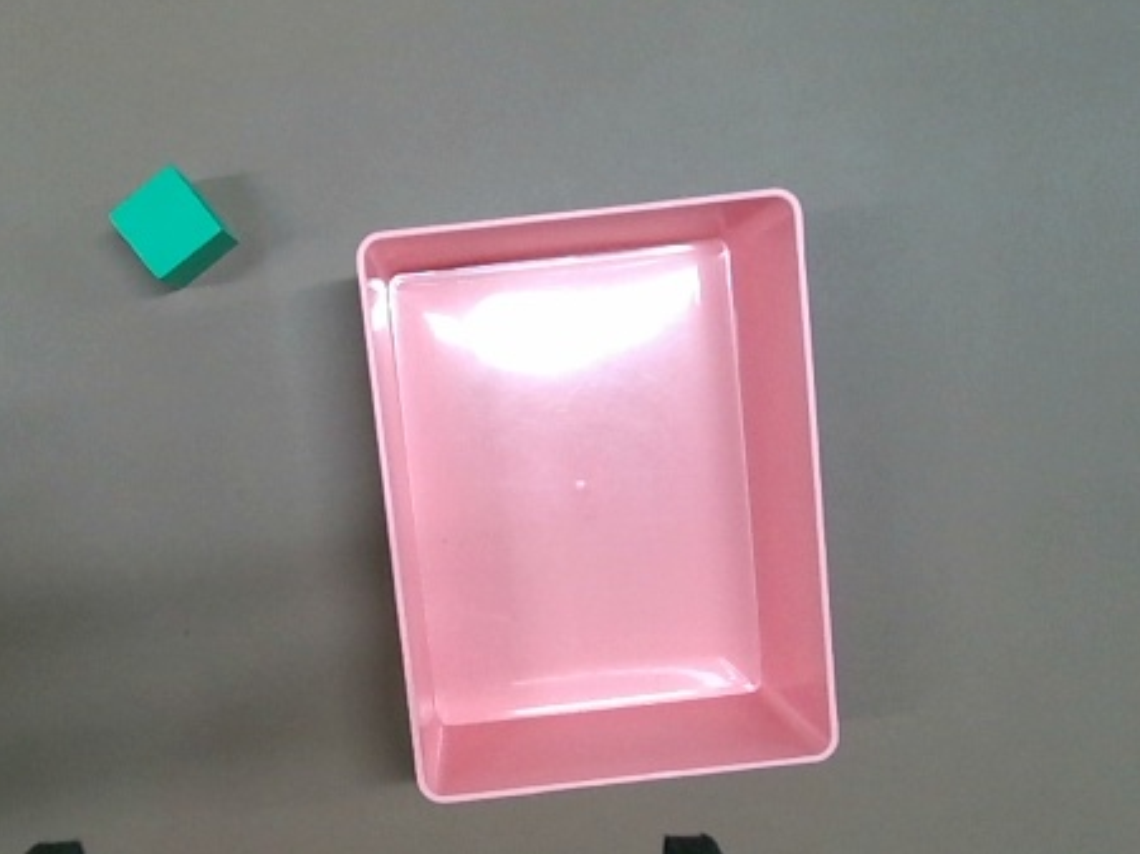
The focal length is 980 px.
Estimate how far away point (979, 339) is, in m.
0.625
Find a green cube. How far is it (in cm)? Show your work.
Location: (168, 226)
Endpoints: (139, 188), (204, 269)
Size in pixels = √((204 - 139)² + (269 - 188)²) = 104 px
Physical size ≈ 5.9 cm
Distance = focal length × physical size / size in pixels = 980 × 5.9 / 104 = 55.6 cm
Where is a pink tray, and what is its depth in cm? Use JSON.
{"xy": [595, 402], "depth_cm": 63.0}
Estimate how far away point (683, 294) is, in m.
0.621
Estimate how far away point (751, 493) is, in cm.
63.1
